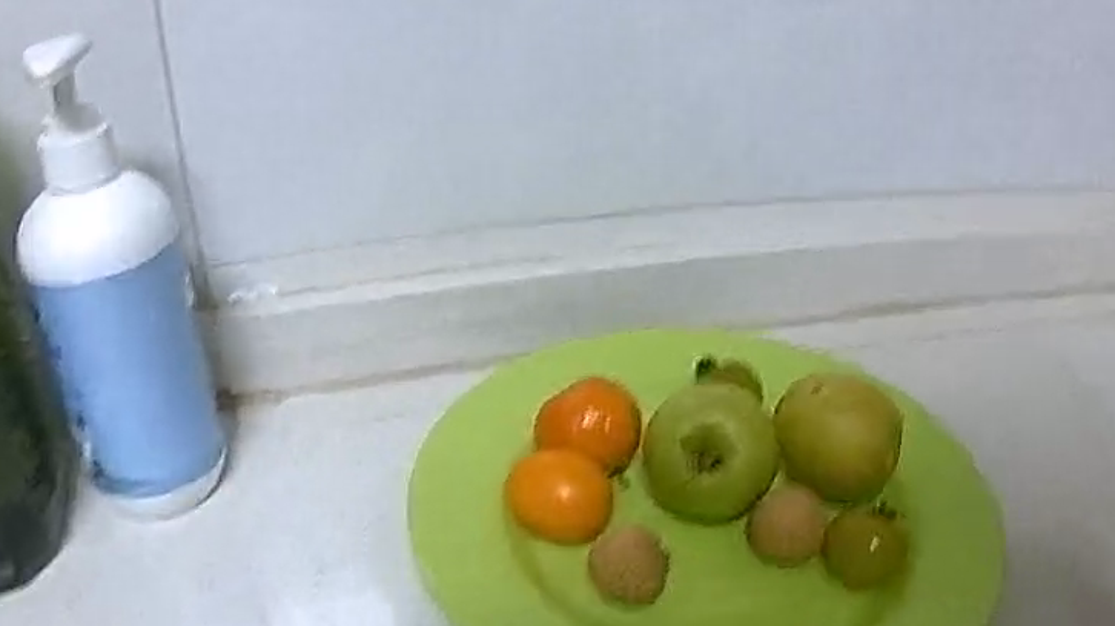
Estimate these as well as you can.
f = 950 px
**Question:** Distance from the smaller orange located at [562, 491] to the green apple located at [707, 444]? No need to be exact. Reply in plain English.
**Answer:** 5 cm or so.

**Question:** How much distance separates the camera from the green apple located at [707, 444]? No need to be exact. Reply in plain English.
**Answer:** Roughly 32 cm.

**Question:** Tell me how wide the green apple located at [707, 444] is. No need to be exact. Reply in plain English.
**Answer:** Around 5 cm, I'd say.

